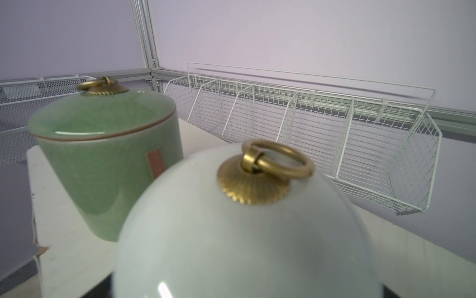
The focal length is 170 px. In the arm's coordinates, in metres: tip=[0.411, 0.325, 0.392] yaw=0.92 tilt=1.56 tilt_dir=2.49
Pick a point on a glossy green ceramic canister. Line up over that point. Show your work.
Glossy green ceramic canister: at (106, 133)
Going straight down, the gripper lands at: (239, 270)
Gap right in the image ≈ -0.070 m
Gap up in the image ≈ 0.016 m
Image right, in the arm's axes = (cos(yaw), sin(yaw)) = (cos(0.92), sin(0.92)) = (0.606, 0.796)
Image up, in the arm's axes = (-sin(yaw), cos(yaw)) = (-0.796, 0.606)
Move = gap right * image right + gap up * image up = -0.070 * (0.606, 0.796) + 0.016 * (-0.796, 0.606) = (-0.055, -0.046) m
New position = tip + move = (0.411, 0.325) + (-0.055, -0.046) = (0.356, 0.279) m
Length of the move = sqrt((-0.055)^2 + (-0.046)^2) = 0.072 m
Already lined up (within 0.02 m)? 0.072 >= 0.02, so no
